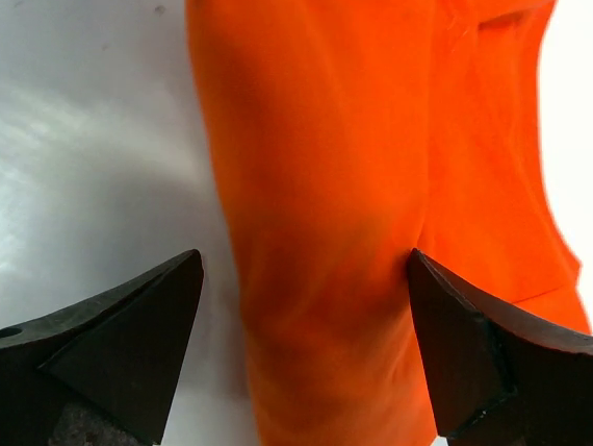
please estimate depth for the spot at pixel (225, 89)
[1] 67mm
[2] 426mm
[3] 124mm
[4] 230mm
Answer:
[3]
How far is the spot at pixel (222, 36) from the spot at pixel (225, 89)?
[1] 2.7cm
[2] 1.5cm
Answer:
[2]
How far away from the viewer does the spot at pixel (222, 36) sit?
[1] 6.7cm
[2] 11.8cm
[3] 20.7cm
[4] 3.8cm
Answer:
[2]
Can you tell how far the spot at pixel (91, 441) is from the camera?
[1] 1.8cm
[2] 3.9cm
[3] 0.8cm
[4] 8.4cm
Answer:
[4]
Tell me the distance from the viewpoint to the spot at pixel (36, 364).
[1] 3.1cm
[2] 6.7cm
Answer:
[2]
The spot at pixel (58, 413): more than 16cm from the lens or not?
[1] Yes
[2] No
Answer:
[2]
